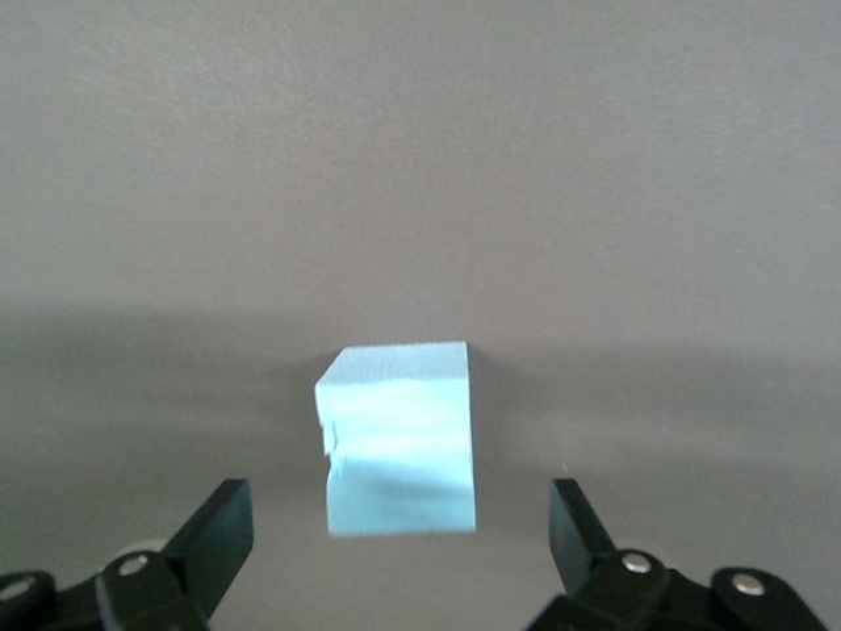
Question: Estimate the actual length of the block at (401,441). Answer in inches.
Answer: It's 3.1 in long.

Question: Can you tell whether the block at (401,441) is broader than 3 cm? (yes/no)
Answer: Yes

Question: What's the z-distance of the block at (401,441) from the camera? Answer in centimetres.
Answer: Somewhere near 18.7 cm.

